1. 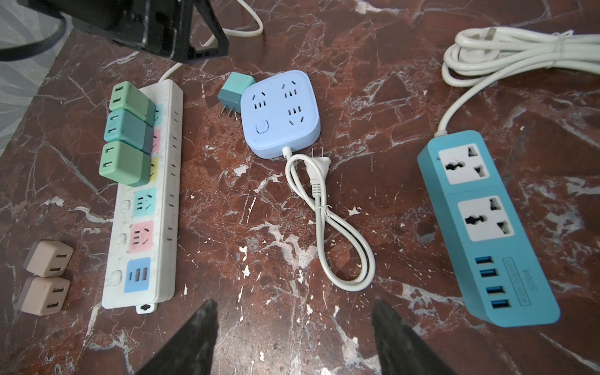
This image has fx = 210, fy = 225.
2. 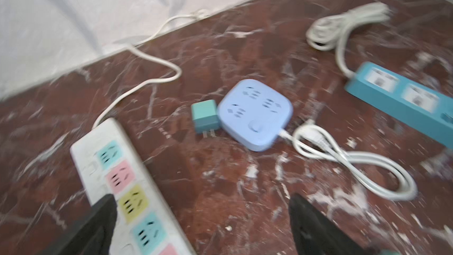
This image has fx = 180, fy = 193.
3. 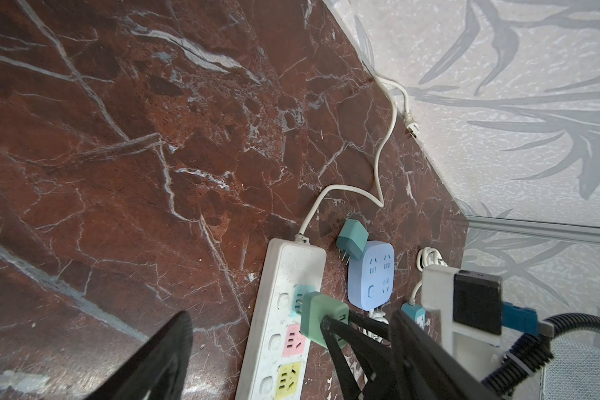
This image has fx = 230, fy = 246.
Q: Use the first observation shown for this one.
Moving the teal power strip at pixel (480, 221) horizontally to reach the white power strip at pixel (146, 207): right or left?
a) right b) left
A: b
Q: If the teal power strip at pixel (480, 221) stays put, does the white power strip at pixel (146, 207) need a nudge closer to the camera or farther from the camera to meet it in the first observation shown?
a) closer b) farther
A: a
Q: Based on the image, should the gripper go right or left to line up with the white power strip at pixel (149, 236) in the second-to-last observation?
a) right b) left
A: b
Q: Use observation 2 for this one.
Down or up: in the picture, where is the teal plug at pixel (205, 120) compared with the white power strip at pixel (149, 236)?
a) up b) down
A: a
